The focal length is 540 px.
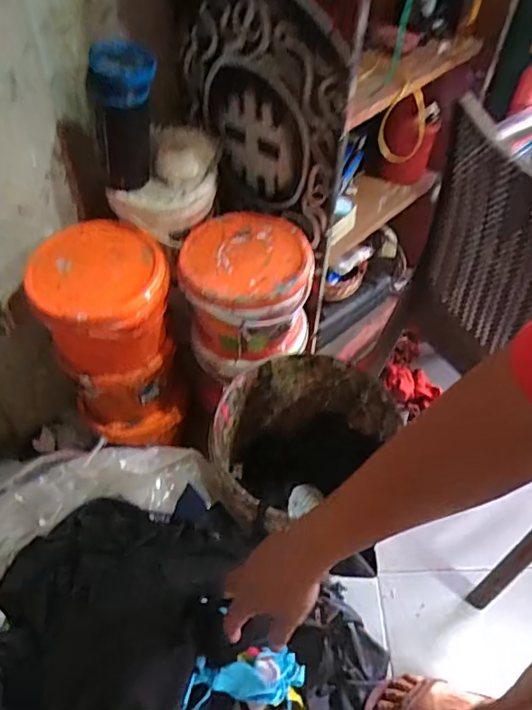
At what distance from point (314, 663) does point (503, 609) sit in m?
0.386

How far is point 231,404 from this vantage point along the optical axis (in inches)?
36.58

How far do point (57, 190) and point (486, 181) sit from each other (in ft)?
2.200

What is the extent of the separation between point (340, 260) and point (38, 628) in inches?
34.91

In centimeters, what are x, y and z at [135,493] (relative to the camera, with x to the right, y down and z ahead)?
(-19.6, 20.7, 81.0)

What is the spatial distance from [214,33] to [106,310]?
1.618ft

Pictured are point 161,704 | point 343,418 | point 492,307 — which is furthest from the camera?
point 343,418

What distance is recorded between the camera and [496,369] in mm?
322

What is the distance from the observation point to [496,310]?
2.473ft

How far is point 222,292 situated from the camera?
2.770 ft

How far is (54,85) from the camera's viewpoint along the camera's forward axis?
80.3 cm

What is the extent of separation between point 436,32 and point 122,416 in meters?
0.921

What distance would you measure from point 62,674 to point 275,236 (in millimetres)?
697

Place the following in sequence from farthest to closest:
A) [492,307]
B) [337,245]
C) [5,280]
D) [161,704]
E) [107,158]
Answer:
[337,245], [5,280], [107,158], [492,307], [161,704]

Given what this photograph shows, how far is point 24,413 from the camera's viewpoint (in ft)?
3.817

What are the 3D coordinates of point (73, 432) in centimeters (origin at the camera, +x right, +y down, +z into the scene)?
(-44.8, 18.0, 125.8)

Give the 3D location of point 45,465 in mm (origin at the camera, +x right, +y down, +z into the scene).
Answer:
(-369, 186, 904)

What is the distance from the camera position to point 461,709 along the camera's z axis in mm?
861

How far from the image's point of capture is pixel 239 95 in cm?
86.3

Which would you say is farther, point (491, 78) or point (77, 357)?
point (491, 78)

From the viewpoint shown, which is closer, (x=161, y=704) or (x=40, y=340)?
(x=161, y=704)

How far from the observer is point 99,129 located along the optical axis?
0.851m

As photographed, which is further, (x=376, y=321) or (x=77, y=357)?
(x=376, y=321)
